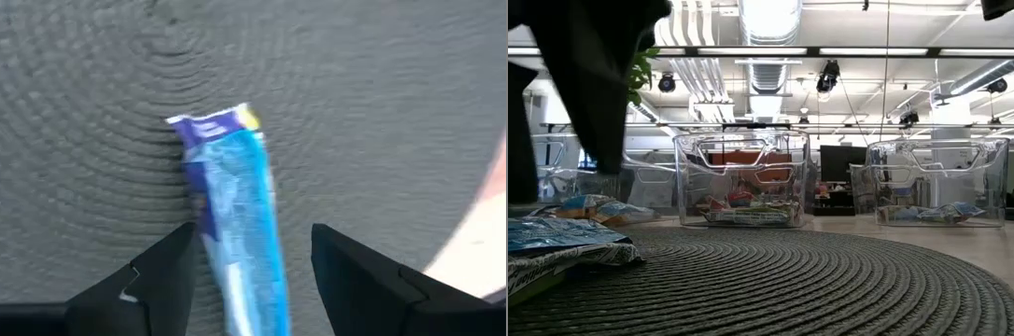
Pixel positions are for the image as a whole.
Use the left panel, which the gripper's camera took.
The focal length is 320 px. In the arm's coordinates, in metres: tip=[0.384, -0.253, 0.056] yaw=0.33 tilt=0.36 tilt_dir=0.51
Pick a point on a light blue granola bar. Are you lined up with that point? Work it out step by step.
Light blue granola bar: pixel (237, 228)
Where the gripper would land: (242, 223)
Gap right in the image ≈ -0.002 m
Gap up in the image ≈ -0.002 m
Image right, in the arm's axes = (cos(yaw), sin(yaw)) = (cos(0.33), sin(0.33)) = (0.946, 0.324)
Image up, in the arm's axes = (-sin(yaw), cos(yaw)) = (-0.324, 0.946)
Move = gap right * image right + gap up * image up = -0.002 * (0.946, 0.324) + (-0.002) * (-0.324, 0.946) = (-0.001, -0.003) m
Goal = tip + move = (0.384, -0.253) + (-0.001, -0.003) = (0.383, -0.256) m
Distance to move = sqrt((-0.001)^2 + (-0.003)^2) = 0.003 m
Lined up (within 0.02 m)? 0.003 < 0.02, so yes
